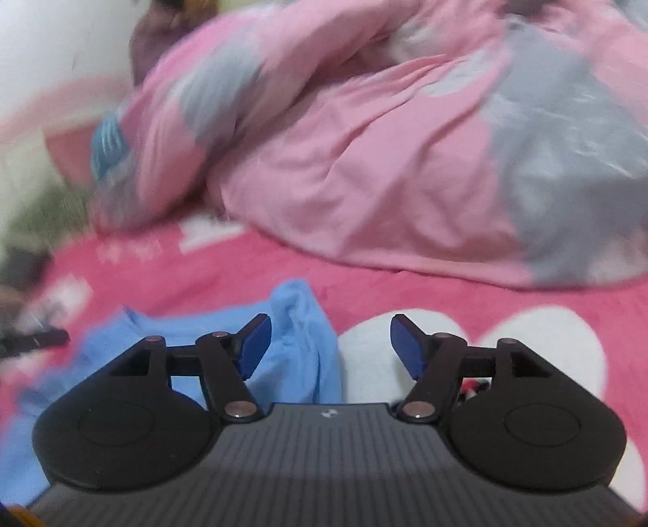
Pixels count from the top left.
Which is at a greater distance from the camera, pixel (205, 58) or pixel (426, 116)?

Pixel (205, 58).

Pixel (301, 116) to pixel (359, 178), how far?

173 millimeters.

dist pixel (205, 58) to pixel (575, 323)?

577 millimeters.

400 millimeters: is pixel (359, 178) farther than that from the camera? True or false?

False.

pixel (575, 323) further than 300 millimeters from cam
True or false?

False.

What distance is pixel (405, 103) from the camera at?

296 millimeters.

What's the depth of pixel (476, 168) in this frame?

208 millimeters.

Range to pixel (301, 116)?

380 millimeters.

